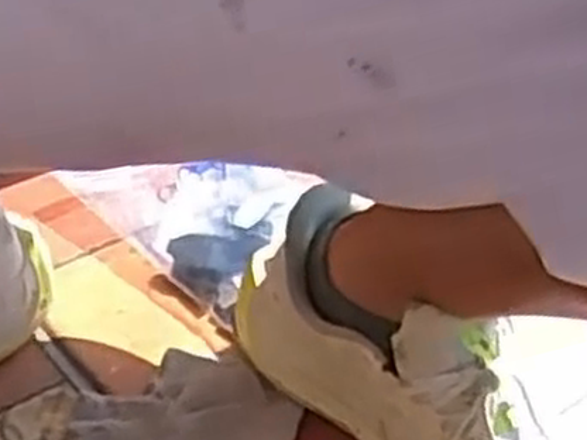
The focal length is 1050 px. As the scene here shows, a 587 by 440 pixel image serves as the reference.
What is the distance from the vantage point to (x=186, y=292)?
0.698m

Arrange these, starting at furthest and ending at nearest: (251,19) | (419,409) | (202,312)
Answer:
(202,312), (419,409), (251,19)

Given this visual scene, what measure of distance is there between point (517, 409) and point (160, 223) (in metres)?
0.314

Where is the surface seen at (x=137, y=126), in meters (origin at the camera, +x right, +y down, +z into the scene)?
(-0.059, -0.035, 0.405)

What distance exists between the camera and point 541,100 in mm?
289

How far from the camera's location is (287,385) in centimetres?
61.1

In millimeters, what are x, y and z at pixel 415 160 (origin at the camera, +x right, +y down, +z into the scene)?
(42, -21, 366)

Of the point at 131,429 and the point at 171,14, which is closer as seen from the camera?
the point at 171,14

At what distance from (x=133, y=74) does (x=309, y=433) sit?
30.9cm

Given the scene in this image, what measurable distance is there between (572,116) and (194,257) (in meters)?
0.448

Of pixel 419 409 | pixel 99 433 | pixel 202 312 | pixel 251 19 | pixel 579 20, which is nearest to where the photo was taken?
pixel 579 20

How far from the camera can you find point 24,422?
61.9 cm

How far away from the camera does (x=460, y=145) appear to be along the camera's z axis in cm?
33.9

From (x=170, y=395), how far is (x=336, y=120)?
303mm

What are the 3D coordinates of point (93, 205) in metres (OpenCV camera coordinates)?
(-0.141, -0.010, 0.751)

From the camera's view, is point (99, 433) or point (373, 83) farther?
point (99, 433)

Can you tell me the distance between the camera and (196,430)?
599mm

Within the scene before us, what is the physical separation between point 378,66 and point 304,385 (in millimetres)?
307

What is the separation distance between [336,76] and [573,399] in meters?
0.398

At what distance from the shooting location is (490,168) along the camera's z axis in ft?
1.136

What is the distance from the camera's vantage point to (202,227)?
754 mm

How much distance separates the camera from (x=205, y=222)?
0.754 meters
